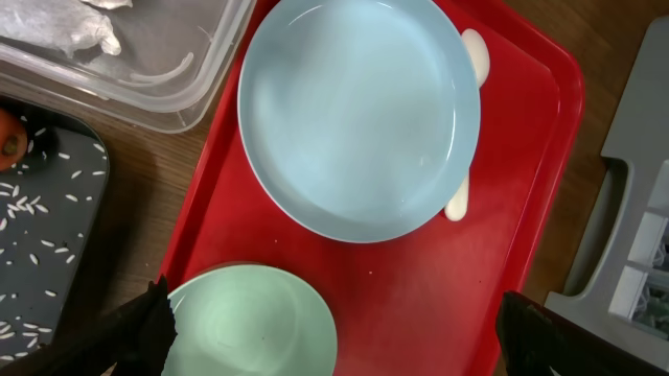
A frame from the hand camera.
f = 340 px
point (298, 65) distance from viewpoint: 23.4 cm
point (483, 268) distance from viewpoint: 31.5 cm
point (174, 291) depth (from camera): 21.3 cm
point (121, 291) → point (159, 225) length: 4.8 cm
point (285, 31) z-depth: 22.4 cm
